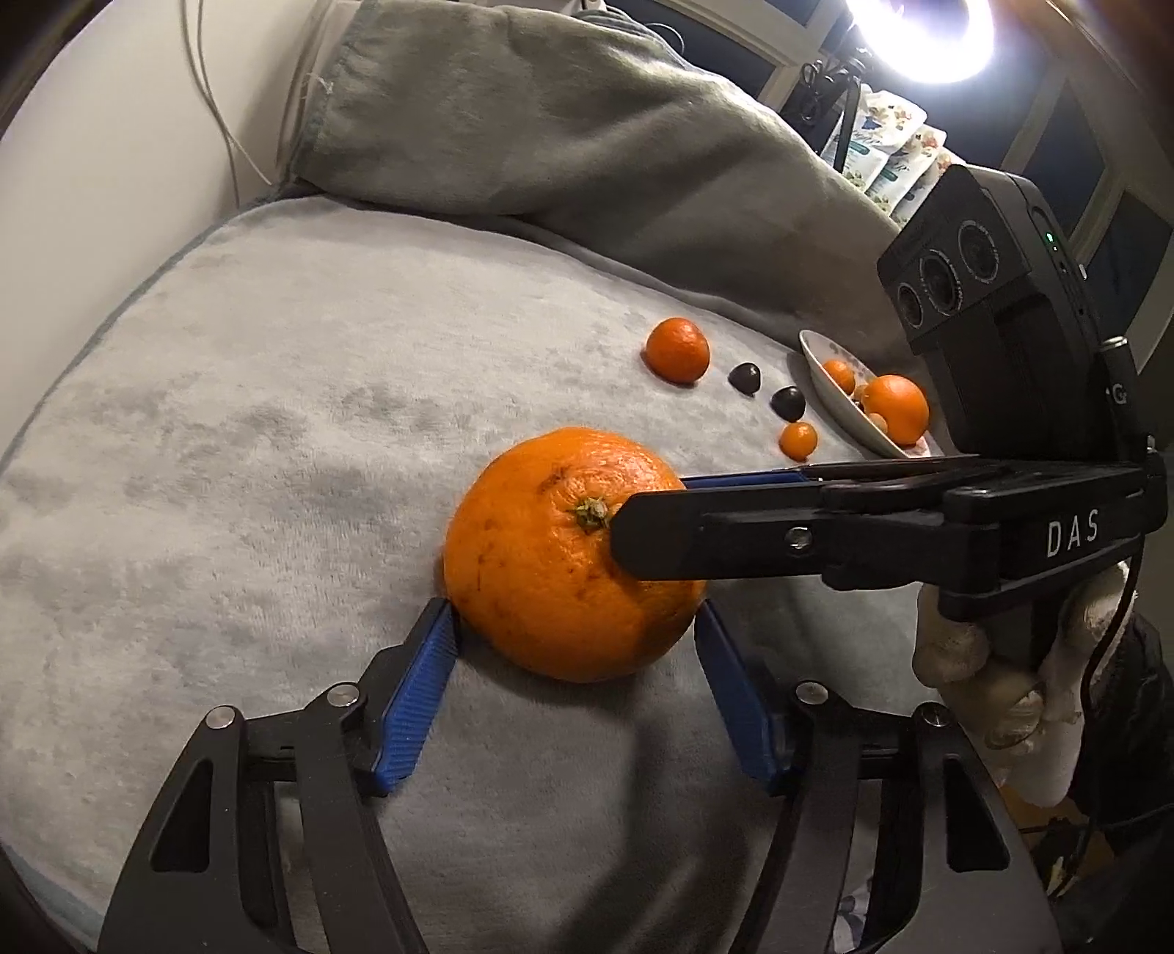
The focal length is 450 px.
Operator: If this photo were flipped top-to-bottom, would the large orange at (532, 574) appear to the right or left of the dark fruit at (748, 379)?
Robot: left
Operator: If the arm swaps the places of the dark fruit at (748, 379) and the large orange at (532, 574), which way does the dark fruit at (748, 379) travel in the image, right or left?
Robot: left
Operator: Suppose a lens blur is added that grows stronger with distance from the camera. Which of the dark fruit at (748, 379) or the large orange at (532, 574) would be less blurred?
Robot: the large orange
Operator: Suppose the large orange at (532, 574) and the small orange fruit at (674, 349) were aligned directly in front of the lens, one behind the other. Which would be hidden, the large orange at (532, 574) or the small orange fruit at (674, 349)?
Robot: the small orange fruit
